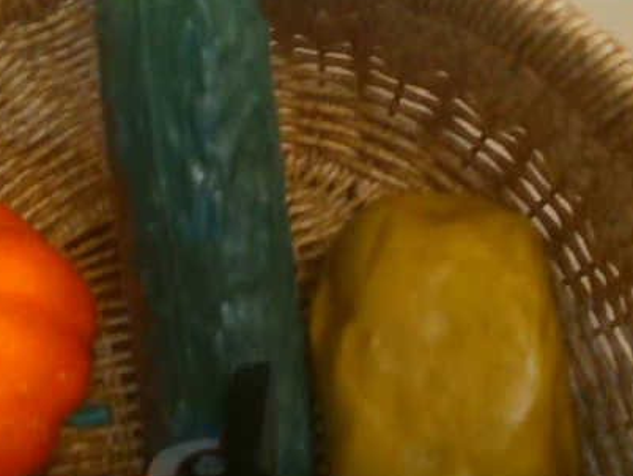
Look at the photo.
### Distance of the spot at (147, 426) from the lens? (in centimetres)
21.2 cm

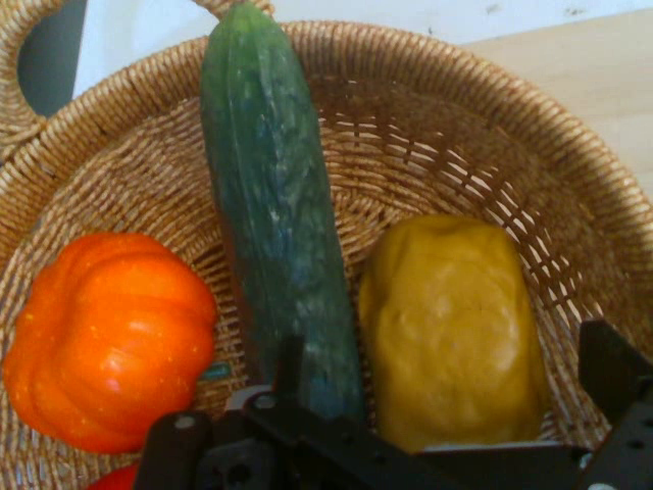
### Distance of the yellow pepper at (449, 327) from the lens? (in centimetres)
19.2 cm

